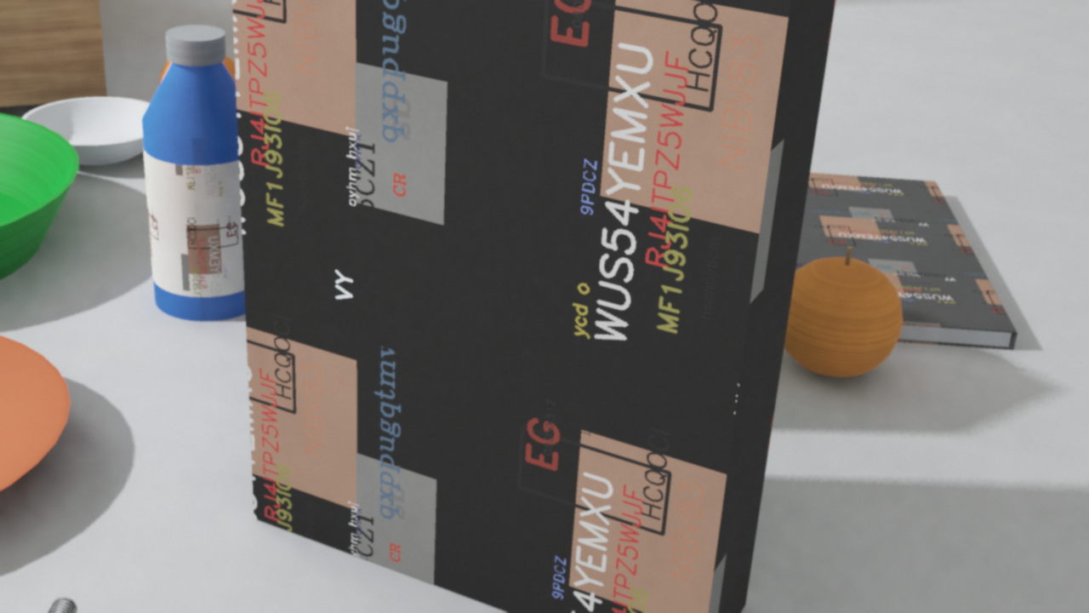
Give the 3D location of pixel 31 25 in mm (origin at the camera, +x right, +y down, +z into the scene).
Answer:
(-367, -201, 1025)

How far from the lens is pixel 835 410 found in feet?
2.41

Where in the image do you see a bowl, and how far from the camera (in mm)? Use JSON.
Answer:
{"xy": [96, 127], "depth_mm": 1021}

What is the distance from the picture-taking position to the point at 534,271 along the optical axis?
1.661ft

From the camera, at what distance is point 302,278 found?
21.92 inches

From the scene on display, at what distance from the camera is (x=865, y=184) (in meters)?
0.99

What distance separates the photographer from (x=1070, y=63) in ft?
4.39

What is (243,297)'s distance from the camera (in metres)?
0.79

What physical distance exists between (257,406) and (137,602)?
0.09 metres

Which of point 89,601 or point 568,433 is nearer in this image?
point 568,433

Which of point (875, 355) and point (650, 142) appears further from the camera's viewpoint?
point (875, 355)

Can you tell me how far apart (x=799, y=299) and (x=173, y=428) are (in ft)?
1.05

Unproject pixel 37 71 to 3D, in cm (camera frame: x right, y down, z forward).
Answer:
(-36.8, -17.1, 104.1)

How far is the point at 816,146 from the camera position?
1.09 m

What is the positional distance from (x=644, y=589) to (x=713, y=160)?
0.17 meters

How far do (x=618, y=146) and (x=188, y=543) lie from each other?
0.27 meters

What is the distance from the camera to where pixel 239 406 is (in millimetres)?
706

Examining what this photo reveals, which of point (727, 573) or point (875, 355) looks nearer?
point (727, 573)
